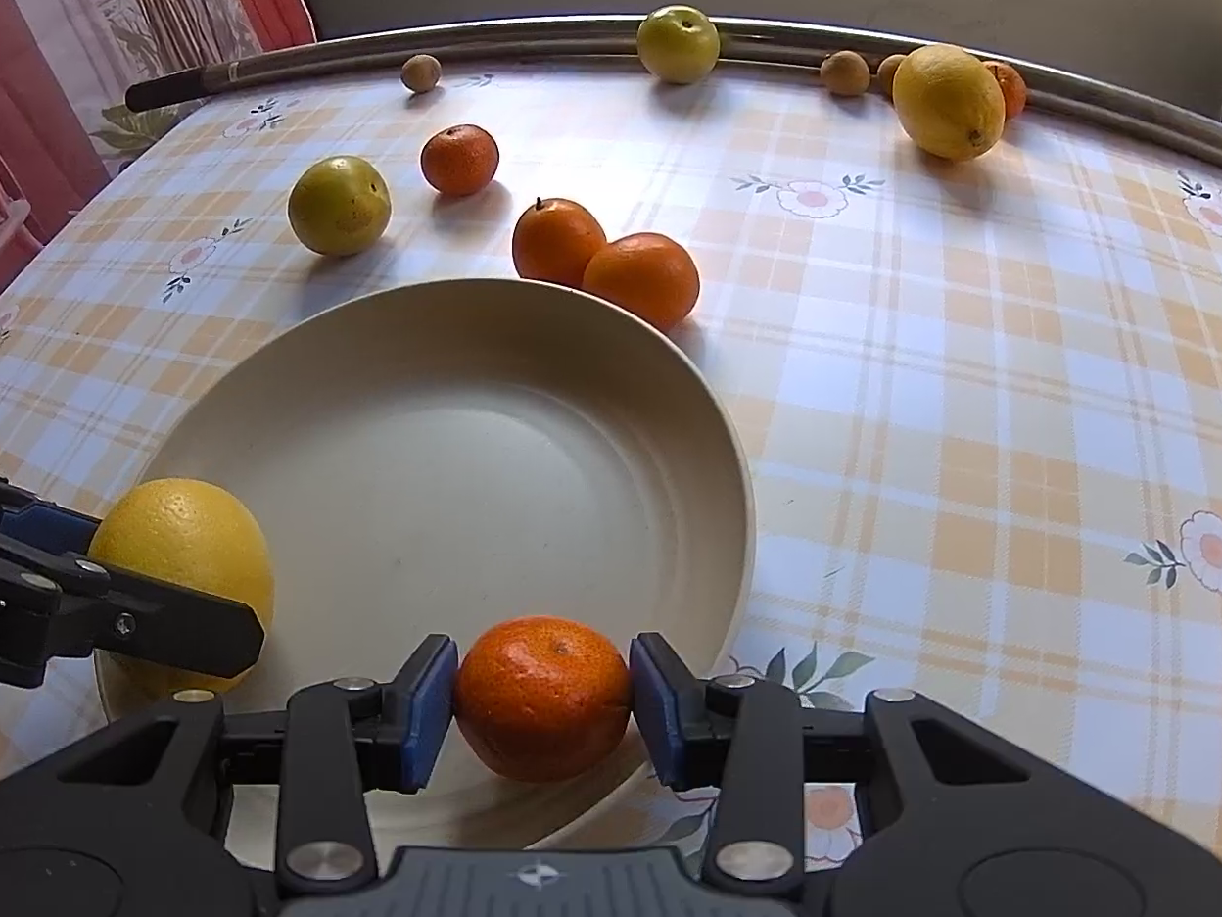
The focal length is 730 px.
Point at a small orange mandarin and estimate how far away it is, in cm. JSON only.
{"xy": [543, 697], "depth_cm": 12.3}
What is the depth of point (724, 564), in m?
0.17
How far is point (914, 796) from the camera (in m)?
0.06
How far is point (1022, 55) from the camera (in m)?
0.97
